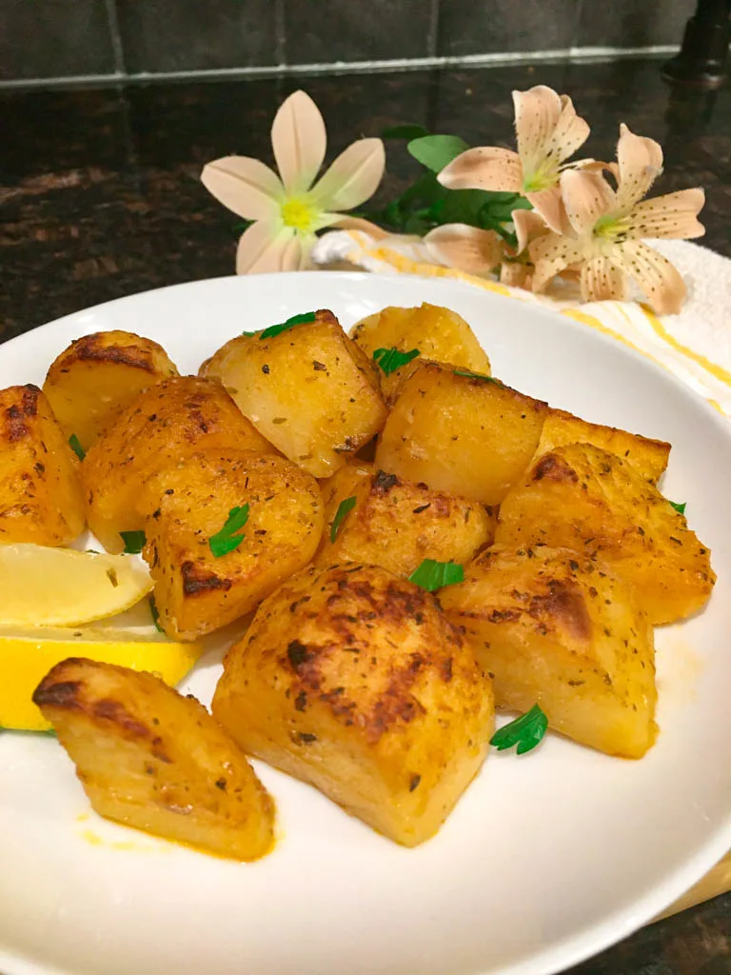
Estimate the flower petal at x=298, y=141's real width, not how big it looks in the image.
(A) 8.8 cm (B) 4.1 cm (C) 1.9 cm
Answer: C
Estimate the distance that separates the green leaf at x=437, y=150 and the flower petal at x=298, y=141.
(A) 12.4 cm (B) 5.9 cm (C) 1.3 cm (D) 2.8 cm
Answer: B
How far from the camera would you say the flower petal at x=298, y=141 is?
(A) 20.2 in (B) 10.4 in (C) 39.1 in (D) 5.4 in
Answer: A
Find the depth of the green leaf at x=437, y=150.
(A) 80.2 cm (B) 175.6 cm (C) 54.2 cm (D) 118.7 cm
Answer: C
